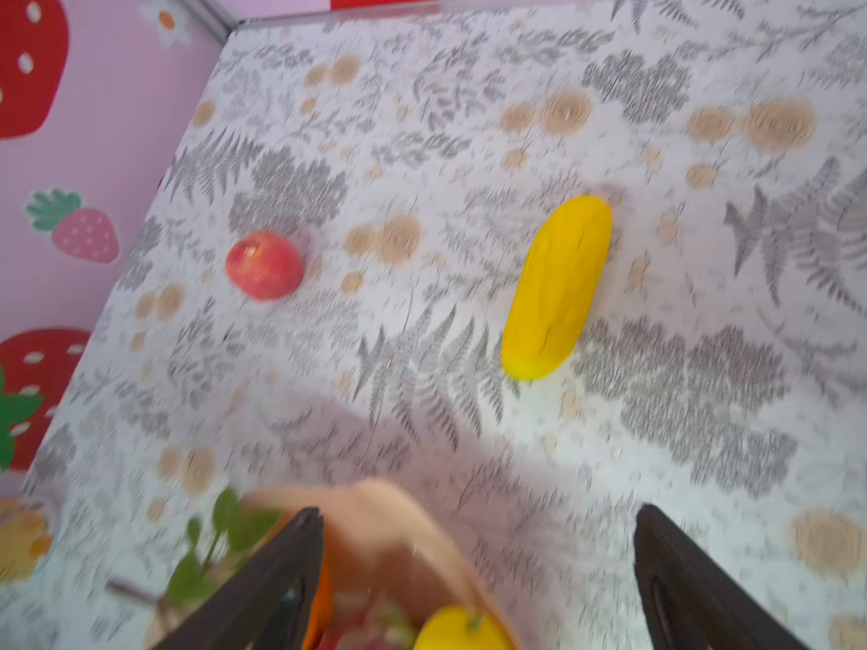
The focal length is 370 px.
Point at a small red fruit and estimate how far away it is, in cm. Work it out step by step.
Pixel: (265, 263)
Endpoints: (242, 290), (290, 242)
Span in pixels = sqrt((290 - 242)^2 + (290 - 242)^2) = 68 px
True span: about 5.4 cm
Distance from the camera = focal length * true span / span in pixels = 370 * 5.4 / 68 = 29.4 cm
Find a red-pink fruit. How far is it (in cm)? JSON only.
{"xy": [80, 229], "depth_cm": 45.9}
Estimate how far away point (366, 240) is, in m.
0.341
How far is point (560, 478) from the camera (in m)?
0.240
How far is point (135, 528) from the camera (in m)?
0.341
